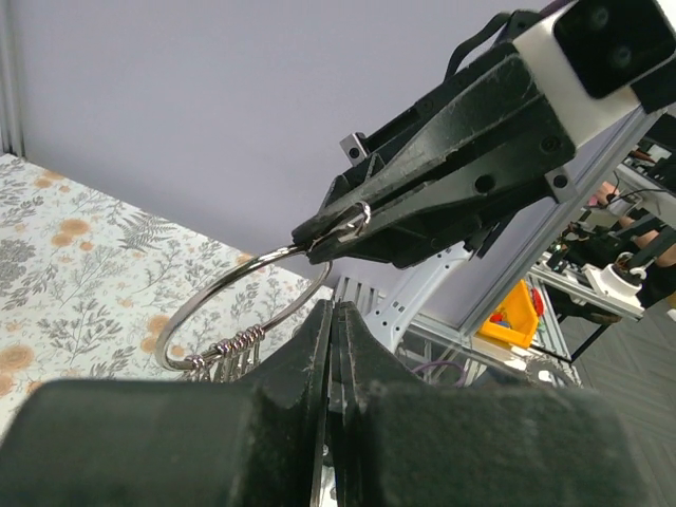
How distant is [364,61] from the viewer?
0.666m

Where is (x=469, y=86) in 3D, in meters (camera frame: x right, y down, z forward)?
(0.056, -0.075, 0.176)

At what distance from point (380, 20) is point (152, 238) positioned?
55.4 centimetres

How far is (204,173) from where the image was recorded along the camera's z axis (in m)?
0.822

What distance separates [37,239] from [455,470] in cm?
82.6

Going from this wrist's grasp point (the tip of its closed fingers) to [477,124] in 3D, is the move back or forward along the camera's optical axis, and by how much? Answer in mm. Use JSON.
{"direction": "forward", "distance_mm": 24}

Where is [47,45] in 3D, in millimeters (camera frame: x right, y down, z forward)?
(-528, -384, 731)

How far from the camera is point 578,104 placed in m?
0.187

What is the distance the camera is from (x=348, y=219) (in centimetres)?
15.4

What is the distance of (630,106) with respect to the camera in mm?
182

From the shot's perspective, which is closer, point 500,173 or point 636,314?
point 500,173

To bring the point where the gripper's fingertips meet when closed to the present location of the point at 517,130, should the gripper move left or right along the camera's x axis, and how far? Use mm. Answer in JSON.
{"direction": "right", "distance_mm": 80}

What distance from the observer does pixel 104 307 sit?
2.044 feet

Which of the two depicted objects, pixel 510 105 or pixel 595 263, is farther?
pixel 595 263

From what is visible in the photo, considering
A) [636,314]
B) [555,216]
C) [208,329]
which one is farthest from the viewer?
[636,314]

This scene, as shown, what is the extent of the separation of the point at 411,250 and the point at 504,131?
0.239ft

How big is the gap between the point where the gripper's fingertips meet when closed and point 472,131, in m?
0.097

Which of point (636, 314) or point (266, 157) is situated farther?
point (636, 314)

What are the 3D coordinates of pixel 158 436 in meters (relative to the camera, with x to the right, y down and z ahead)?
(-0.014, 0.013, 0.031)

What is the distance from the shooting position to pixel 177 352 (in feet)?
2.009

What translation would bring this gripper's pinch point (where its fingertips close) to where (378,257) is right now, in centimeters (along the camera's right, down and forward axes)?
(2.3, -2.0, 6.0)

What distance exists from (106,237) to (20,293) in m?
0.174

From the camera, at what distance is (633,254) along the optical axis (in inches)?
50.97

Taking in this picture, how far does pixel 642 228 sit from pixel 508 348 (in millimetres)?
640

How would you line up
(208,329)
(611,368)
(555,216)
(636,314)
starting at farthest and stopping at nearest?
(611,368)
(636,314)
(555,216)
(208,329)

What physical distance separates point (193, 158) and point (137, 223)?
0.544 feet

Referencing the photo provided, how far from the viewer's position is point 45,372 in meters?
0.520
